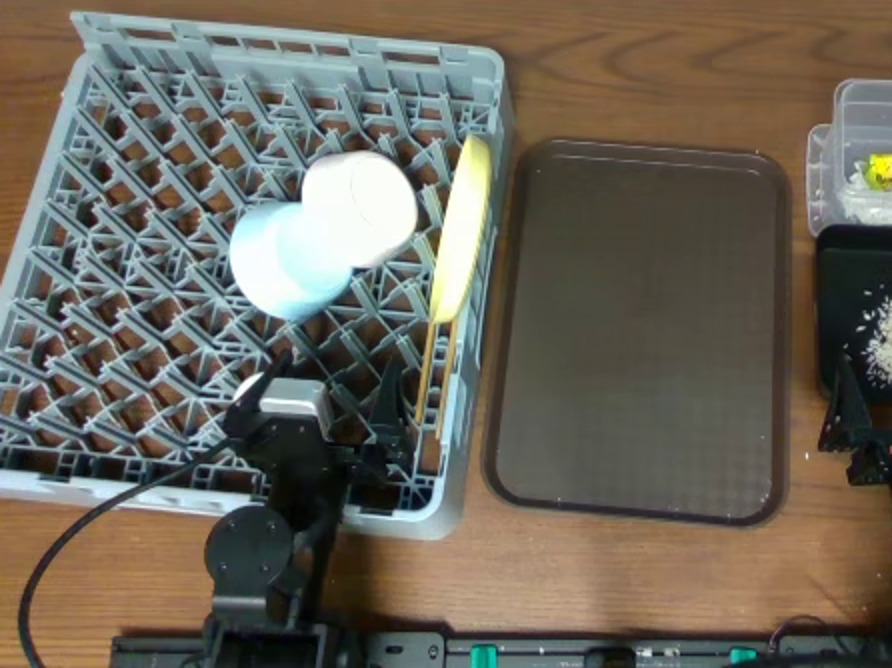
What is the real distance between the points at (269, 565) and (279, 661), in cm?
9.0
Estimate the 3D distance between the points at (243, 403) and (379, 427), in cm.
11.1
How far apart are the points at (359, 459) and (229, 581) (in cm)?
13.3
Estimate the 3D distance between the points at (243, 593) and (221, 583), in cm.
1.6
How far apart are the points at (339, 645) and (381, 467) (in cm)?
13.8
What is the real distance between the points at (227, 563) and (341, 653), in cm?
15.7
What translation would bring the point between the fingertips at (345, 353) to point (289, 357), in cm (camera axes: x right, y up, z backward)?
-4.6, -0.3, 0.3
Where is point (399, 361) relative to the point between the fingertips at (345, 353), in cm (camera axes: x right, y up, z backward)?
4.7, -0.6, 1.5
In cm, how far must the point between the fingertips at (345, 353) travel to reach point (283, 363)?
5.0
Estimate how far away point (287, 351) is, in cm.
74.9
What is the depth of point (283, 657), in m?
0.632
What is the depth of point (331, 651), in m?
0.660
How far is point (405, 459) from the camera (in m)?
0.730
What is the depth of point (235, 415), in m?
0.702
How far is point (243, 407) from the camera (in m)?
0.704
